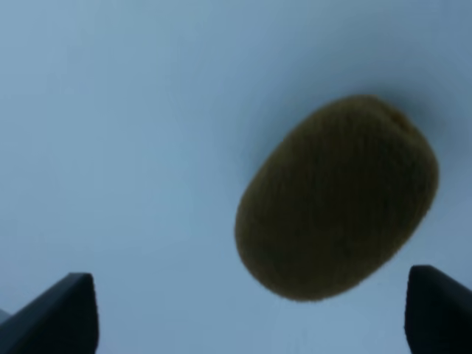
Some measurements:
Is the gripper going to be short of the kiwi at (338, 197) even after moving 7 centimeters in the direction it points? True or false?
false
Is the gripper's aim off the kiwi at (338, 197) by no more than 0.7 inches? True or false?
false
